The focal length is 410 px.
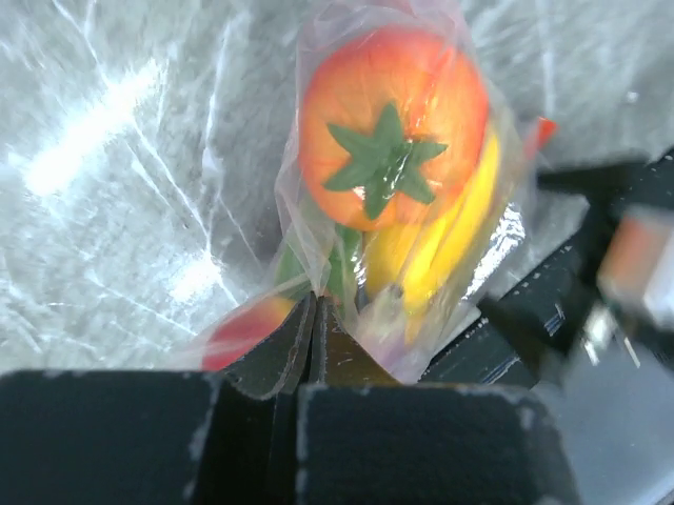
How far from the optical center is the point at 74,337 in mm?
286

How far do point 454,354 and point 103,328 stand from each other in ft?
0.980

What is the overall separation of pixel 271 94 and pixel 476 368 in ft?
1.036

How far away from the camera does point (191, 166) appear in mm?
265

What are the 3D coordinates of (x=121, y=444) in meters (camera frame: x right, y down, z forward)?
(-0.016, 0.014, 0.030)

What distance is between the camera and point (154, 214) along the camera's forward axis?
270 millimetres

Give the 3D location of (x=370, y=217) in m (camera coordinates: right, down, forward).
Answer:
(0.012, -0.014, 0.149)

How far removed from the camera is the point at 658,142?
36.5 centimetres

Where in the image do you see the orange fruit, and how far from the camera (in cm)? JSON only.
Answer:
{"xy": [390, 126], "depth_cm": 13.9}

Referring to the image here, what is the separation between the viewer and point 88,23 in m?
0.223

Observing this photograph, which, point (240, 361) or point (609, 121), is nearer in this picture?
point (240, 361)

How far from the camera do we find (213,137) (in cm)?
26.2

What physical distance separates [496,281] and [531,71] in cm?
17.6

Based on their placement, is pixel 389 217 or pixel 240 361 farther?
pixel 389 217

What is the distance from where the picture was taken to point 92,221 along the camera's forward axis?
0.261 metres

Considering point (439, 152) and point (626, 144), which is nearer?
point (439, 152)

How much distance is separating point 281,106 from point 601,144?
0.904 feet

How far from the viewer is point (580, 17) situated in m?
0.300
